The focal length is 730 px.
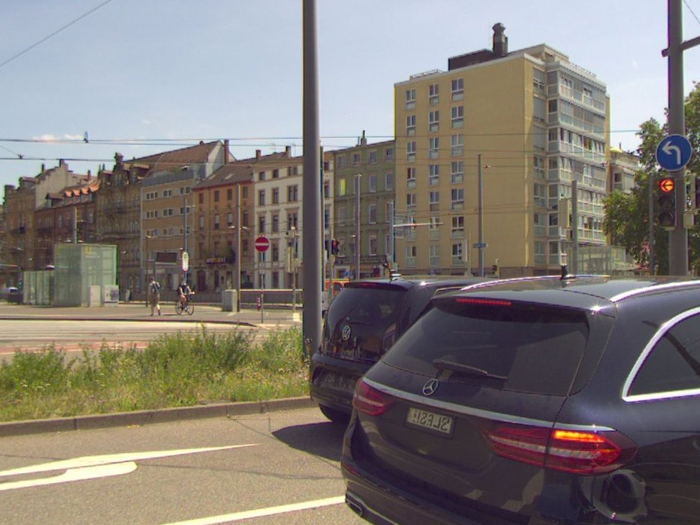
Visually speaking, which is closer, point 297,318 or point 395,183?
point 297,318

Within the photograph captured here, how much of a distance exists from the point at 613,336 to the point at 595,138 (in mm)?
82555

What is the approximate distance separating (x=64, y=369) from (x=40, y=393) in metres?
2.09

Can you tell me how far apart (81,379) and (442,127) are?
6985 centimetres

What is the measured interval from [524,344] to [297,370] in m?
6.52

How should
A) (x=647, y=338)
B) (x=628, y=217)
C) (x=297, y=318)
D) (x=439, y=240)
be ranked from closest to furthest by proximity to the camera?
(x=647, y=338) → (x=297, y=318) → (x=628, y=217) → (x=439, y=240)

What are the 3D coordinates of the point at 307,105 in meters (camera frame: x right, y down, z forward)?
(-0.62, -2.19, 10.69)

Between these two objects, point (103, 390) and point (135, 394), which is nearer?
point (135, 394)

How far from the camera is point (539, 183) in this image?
2896 inches

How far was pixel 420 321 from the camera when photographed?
3.66 m

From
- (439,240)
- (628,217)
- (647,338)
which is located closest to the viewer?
(647,338)

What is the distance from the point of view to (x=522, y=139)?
231ft

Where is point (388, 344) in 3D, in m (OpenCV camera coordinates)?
(0.19, 0.39, 3.64)

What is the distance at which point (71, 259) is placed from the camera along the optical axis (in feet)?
166

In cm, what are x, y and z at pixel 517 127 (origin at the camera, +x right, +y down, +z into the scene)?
(1596, -1233, 7041)

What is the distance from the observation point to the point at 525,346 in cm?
301

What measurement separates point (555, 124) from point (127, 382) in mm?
69847

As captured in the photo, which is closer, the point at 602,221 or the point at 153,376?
the point at 153,376

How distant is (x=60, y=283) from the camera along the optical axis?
5175cm

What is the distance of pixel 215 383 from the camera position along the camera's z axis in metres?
8.45

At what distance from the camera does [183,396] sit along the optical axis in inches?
308

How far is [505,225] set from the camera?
233 ft

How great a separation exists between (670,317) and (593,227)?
80.2 metres
